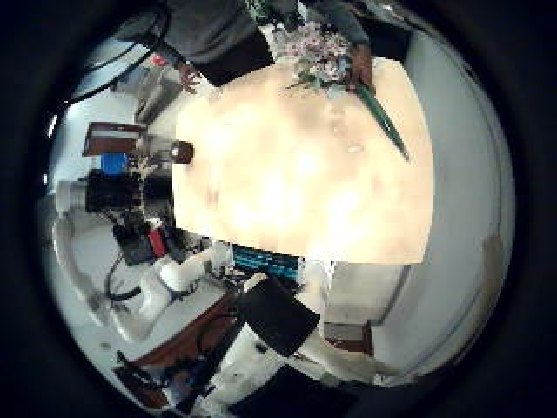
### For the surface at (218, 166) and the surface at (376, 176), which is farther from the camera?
The surface at (218, 166).

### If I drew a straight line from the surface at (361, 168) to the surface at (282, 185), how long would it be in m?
About 0.241 m.

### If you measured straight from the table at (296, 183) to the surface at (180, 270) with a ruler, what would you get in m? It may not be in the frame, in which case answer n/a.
About 0.516 m.

